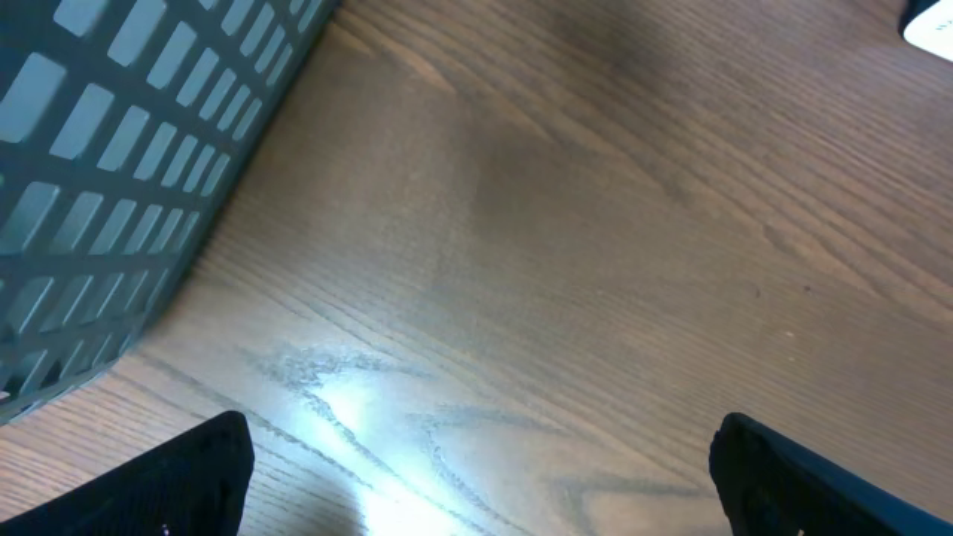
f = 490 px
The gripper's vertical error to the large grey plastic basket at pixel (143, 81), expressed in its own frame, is 57 millimetres up.
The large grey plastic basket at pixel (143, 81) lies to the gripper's left.
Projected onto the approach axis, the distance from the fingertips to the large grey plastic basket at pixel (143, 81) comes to 118 millimetres.
